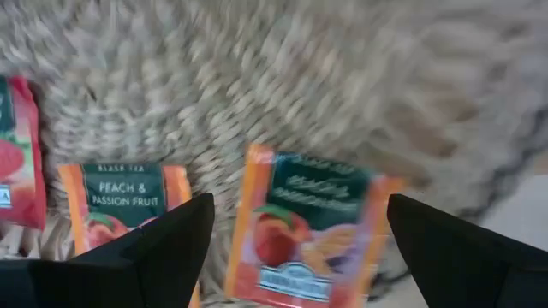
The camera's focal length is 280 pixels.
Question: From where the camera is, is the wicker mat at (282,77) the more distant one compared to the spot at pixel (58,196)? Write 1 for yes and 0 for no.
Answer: 0

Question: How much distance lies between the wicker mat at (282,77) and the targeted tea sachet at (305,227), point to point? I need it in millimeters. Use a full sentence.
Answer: The distance separating the wicker mat at (282,77) and the targeted tea sachet at (305,227) is roughly 64 millimetres.

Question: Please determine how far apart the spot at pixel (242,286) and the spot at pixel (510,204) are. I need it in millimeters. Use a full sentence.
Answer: From the spot at pixel (242,286) to the spot at pixel (510,204) it is 120 millimetres.

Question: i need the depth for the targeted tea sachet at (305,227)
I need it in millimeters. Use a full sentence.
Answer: The z-distance from the camera to the targeted tea sachet at (305,227) is 119 millimetres.

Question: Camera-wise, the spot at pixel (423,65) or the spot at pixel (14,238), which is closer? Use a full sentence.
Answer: Of the two, the spot at pixel (423,65) and the spot at pixel (14,238), the one nearest the camera is the spot at pixel (423,65).

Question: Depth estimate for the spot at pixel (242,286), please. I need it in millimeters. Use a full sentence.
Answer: Measured from the camera, the spot at pixel (242,286) is 130 millimetres away.

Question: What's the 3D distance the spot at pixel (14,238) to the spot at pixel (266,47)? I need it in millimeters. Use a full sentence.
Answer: The distance separating the spot at pixel (14,238) and the spot at pixel (266,47) is roughly 167 millimetres.

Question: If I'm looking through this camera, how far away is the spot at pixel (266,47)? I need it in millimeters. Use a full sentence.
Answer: In this image, the depth of the spot at pixel (266,47) is roughly 111 millimetres.

